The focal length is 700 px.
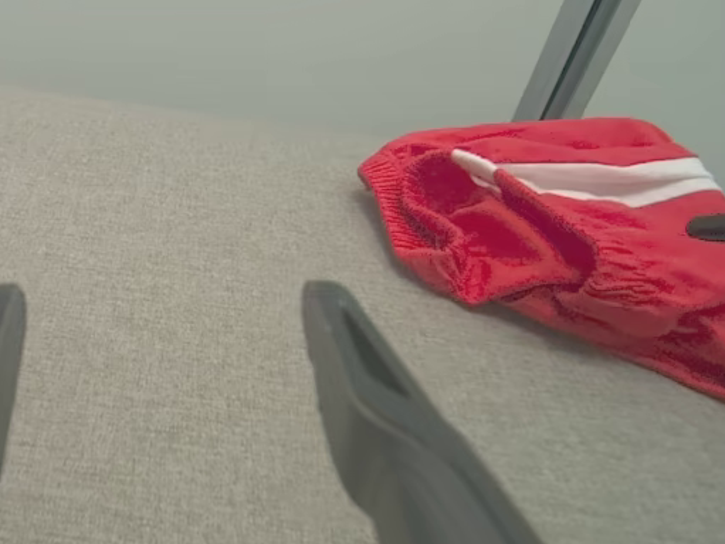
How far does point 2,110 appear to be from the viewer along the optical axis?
35.1 cm

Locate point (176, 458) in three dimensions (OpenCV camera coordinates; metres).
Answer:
(-0.052, 0.053, 0.194)

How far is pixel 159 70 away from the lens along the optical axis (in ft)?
2.095

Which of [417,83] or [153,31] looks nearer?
[153,31]

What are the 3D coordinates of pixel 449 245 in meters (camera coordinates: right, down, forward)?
(0.031, -0.010, 0.285)

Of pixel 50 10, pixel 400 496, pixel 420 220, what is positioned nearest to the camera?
pixel 400 496

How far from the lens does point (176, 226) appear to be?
0.934 ft

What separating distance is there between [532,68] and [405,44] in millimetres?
130

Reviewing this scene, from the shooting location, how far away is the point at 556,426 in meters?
0.248

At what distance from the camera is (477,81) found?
2.345 feet

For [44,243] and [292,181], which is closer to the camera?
[44,243]

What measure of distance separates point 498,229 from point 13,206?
19.6 centimetres

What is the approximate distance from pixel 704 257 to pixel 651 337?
3.5cm

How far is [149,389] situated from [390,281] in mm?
114

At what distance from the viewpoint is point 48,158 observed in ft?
1.019

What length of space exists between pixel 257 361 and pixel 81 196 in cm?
12.0

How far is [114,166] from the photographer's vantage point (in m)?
0.318

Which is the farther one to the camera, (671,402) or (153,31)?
(153,31)

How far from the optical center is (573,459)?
238 millimetres

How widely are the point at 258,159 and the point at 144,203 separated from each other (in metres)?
0.087

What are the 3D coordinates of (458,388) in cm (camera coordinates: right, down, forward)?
(3.0, 3.9, 24.9)

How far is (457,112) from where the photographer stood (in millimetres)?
727

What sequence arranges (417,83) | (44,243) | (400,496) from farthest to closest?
(417,83) → (44,243) → (400,496)
